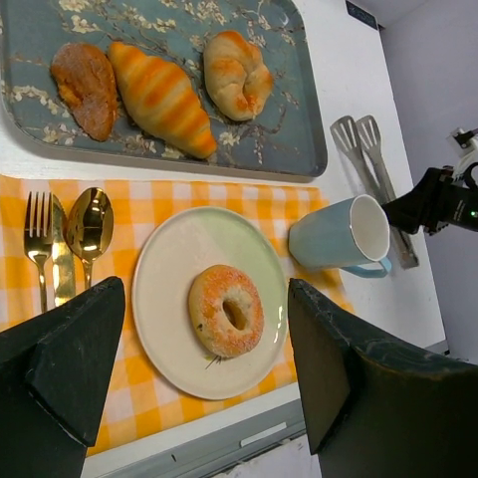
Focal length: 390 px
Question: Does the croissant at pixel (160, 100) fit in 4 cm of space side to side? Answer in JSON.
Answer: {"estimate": false}

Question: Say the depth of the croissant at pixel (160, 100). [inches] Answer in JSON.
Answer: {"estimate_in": 15.7}

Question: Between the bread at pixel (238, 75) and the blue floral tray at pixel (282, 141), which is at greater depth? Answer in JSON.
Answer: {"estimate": "blue floral tray"}

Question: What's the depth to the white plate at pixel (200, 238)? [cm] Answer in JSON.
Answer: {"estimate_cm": 44.3}

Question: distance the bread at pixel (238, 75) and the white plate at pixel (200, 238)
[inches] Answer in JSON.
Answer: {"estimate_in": 8.2}

